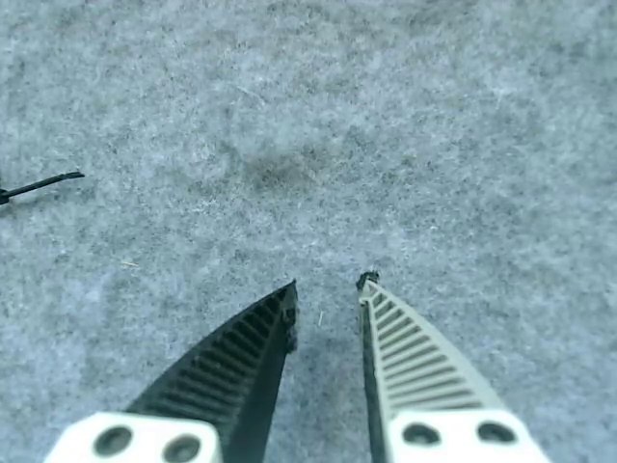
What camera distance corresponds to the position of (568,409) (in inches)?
4.71

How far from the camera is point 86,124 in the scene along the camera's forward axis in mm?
154

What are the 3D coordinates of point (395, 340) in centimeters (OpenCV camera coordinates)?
(2.0, 2.5, 9.8)

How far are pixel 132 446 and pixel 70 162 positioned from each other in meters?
0.12

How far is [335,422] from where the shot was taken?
0.13 m

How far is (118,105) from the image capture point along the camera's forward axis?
151 mm

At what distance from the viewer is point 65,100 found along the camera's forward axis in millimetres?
156

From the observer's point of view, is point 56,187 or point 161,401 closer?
point 161,401

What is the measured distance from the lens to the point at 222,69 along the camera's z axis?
0.473ft

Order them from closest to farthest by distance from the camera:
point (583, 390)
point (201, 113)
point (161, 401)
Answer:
point (161, 401)
point (583, 390)
point (201, 113)

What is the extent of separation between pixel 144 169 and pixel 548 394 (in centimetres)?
14.2

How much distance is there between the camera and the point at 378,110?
134 millimetres

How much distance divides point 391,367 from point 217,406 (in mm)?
36

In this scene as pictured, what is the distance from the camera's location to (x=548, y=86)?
0.12m

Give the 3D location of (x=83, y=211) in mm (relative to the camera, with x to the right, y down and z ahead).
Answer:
(-78, -7, 152)

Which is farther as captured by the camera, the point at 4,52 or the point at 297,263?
the point at 4,52

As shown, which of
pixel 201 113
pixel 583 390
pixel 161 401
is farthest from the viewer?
pixel 201 113

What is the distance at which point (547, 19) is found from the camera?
0.13 m

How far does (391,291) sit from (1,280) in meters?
0.14

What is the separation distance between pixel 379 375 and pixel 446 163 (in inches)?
2.75

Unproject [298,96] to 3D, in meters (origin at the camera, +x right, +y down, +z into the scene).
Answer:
(-0.003, -0.043, 0.139)

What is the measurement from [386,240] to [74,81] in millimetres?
123

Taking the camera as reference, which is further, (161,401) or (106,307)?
(106,307)
